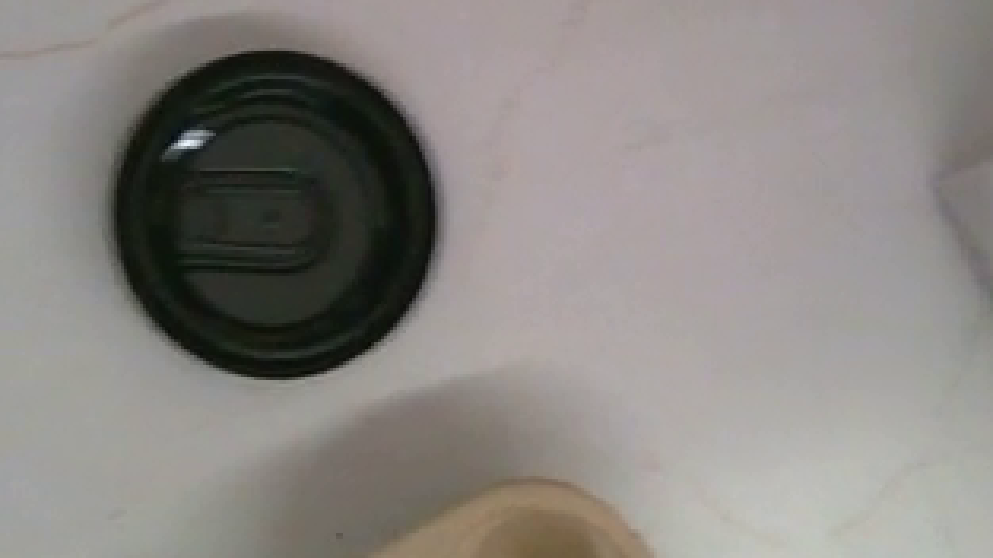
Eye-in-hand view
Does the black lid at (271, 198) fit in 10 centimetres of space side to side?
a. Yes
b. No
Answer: a.
